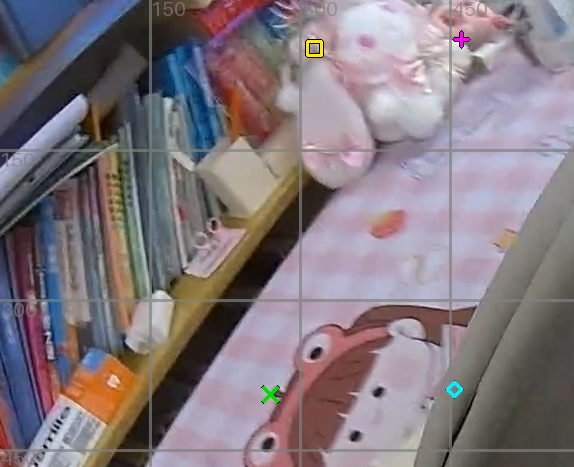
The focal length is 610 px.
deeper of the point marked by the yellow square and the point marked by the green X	The point marked by the yellow square
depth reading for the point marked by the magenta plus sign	27.0 inches
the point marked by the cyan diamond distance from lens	5.2 inches
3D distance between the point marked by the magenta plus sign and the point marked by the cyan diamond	25.0 inches
